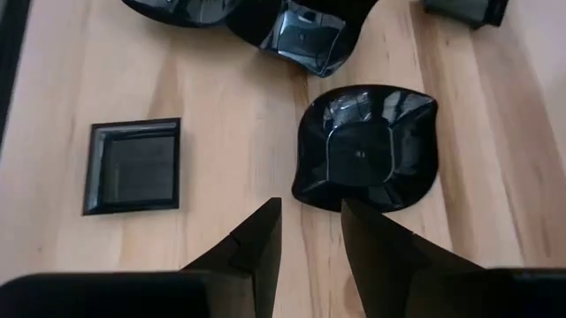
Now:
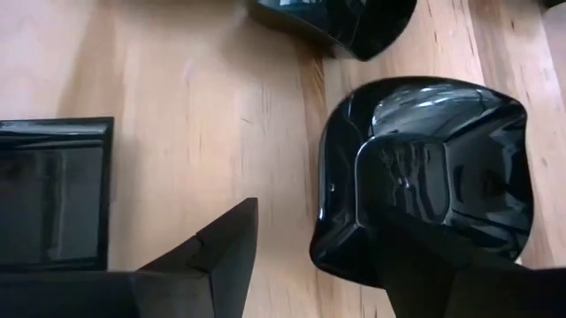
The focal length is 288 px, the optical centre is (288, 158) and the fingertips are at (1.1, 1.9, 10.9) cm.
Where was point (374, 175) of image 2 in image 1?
[340, 150]
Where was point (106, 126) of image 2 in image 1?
[175, 123]
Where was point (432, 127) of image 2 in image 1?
[376, 117]
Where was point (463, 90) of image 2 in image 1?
[392, 93]
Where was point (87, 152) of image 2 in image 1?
[165, 138]
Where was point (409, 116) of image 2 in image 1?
[358, 111]
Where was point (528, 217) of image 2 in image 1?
[432, 172]
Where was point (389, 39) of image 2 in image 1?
[342, 63]
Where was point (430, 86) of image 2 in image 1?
[369, 91]
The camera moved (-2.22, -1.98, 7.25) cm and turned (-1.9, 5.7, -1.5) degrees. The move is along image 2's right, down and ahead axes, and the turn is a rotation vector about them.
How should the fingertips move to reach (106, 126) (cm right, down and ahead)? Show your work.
In image 1: (175, 123)
Lens distortion: small
With the camera's turn undone = (175, 123) rotated by (1.9, -5.7, 1.5) degrees = (141, 108)
Parallax in x = 141 - 106 = 35 px
Pixels from centre = 141 - 288 = -147 px
Depth = (focal length * move right - pixels from centre * move ahead) / parallax = (288 * (-2.22) - (-147) * 7.25) / 35 = (-639.36 - (-1065.75)) / 35 = 426.39 / 35 = 12.2 cm
Right of the camera = (x - centre x) * depth / focal length = (106 - 288) * 12.2 / 288 = -7.7 cm
Down from the camera = (y - centre y) * depth / focal length = (126 - 158) * 12.2 / 288 = -1.4 cm
Offset = (right, down, depth) - fingertips = (-7.7, -1.4, 12.2) - (1.1, 1.9, 10.9) = (-8.8, -3.3, 1.3) cm
Between the fingers? no
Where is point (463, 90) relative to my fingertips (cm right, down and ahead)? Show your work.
In image 1: (392, 93)
Lens distortion: small
With the camera's turn undone = (392, 93) rotated by (1.9, -5.7, 1.5) degrees = (363, 87)
Parallax in x = 363 - 463 = -100 px
Pixels from centre = 363 - 288 = 75 px
Depth = (focal length * move right - pixels from centre * move ahead) / parallax = (288 * (-2.22) - 75 * 7.25) / (-100) = (-639.36 - 543.75) / (-100) = -1183.11 / (-100) = 11.8 cm
Right of the camera = (x - centre x) * depth / focal length = (463 - 288) * 11.8 / 288 = 7.2 cm
Down from the camera = (y - centre y) * depth / focal length = (90 - 158) * 11.8 / 288 = -2.8 cm
Offset = (right, down, depth) - fingertips = (7.2, -2.8, 11.8) - (1.1, 1.9, 10.9) = (6.1, -4.7, 0.9) cm
Between the fingers? no
